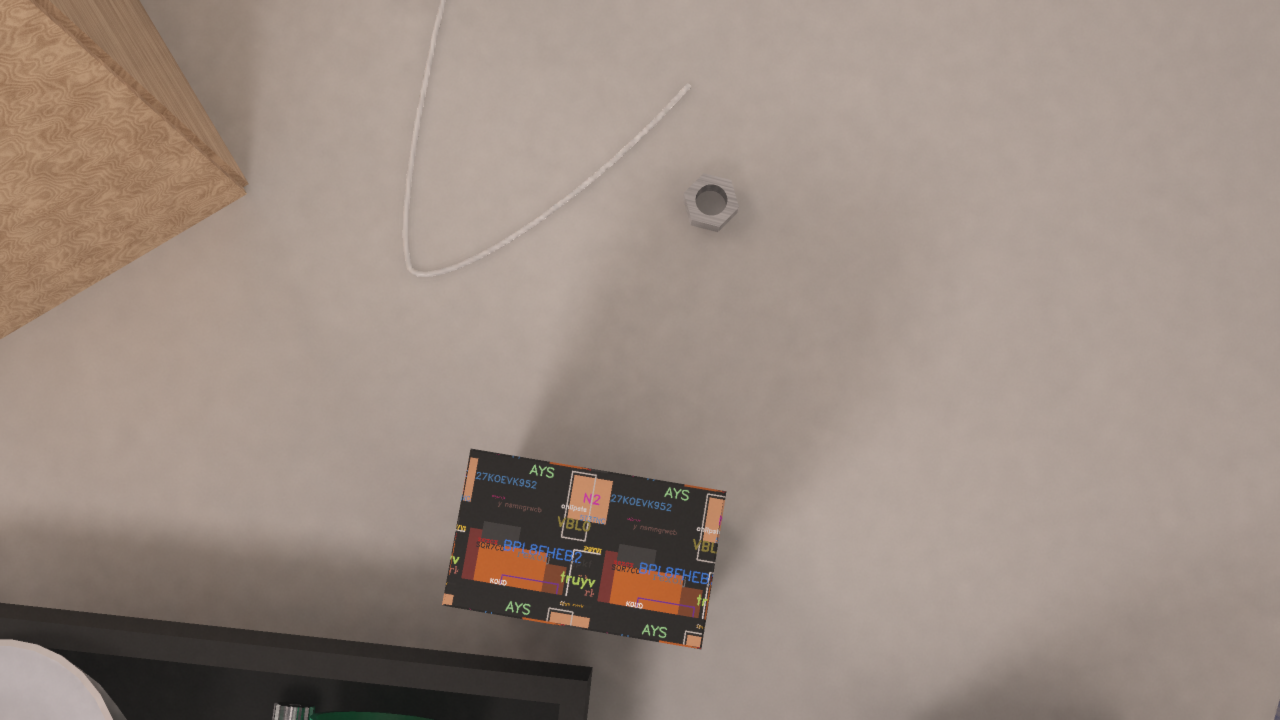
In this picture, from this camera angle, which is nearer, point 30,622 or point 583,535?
point 583,535

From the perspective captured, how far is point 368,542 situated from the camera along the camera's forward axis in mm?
734

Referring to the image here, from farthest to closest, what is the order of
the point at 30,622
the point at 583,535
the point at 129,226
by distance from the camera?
the point at 129,226, the point at 30,622, the point at 583,535

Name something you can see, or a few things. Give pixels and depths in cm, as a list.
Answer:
- box (585,548): 55.8 cm

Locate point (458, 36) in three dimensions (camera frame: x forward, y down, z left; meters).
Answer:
(0.768, -0.174, 0.098)

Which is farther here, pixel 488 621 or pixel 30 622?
pixel 488 621

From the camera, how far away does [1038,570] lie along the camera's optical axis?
73.2 centimetres

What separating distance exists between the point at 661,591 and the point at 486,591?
0.068m

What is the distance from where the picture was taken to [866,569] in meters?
0.732

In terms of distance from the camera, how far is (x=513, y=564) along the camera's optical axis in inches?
21.94

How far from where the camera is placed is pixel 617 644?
72.7cm

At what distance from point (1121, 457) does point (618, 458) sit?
26.0 cm

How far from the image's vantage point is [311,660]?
653 mm

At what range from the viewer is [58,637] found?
654 millimetres

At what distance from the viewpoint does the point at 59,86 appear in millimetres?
550

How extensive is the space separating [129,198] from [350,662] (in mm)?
243

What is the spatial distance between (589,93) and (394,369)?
180mm

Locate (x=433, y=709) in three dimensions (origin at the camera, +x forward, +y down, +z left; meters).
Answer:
(0.720, 0.176, 0.104)
